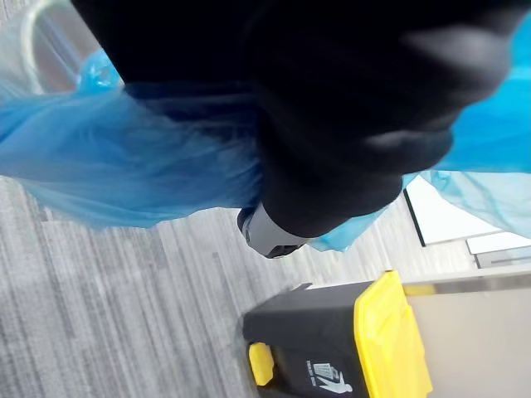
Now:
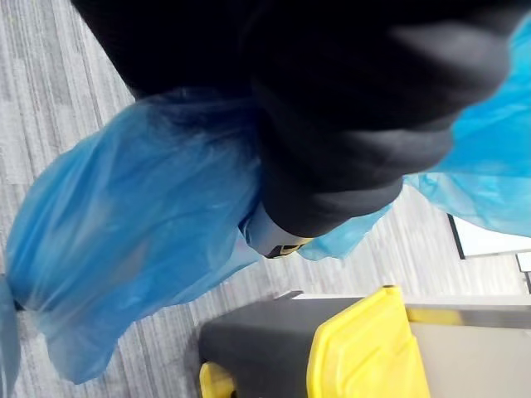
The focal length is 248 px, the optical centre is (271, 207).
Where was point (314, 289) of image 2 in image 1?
[318, 282]
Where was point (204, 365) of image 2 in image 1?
[251, 346]
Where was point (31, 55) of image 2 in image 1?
hidden
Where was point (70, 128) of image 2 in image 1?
hidden
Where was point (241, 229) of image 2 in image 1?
on the gripper
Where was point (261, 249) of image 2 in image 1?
on the gripper
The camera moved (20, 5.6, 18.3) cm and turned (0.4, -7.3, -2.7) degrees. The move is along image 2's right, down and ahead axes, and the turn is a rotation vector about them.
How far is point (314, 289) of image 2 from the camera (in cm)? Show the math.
Match in image 1: (318, 282)
Lens distortion: small
Corrected for the turn = (318, 282) rotated by (-0.4, 7.3, 2.7) degrees = (348, 289)
Disparity in x = 348 - 314 = 34 px
Pixels from centre = 348 - 271 = 77 px
Depth = (focal length · move right - pixels from centre · move ahead) / disparity = (248 · 20 - 77 · 18.3) / 34 = (4960 - 1409.1) / 34 = 3550.9 / 34 = 104.4 cm
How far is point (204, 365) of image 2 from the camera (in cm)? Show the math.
Match in image 1: (251, 346)
Lens distortion: small
Corrected for the turn = (251, 346) rotated by (-0.4, 7.3, 2.7) degrees = (276, 347)
Disparity in x = 276 - 204 = 72 px
Pixels from centre = 276 - 271 = 5 px
Depth = (focal length · move right - pixels from centre · move ahead) / disparity = (248 · 20 - 5 · 18.3) / 72 = (4960 - 91.5) / 72 = 4868.5 / 72 = 67.6 cm
